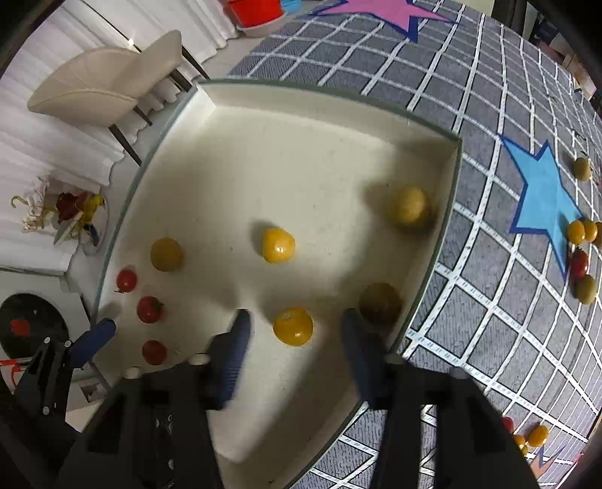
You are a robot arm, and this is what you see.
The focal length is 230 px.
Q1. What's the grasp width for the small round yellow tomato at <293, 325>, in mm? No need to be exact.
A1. 21mm

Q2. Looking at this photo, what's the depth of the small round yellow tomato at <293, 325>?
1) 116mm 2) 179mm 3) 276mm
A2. 1

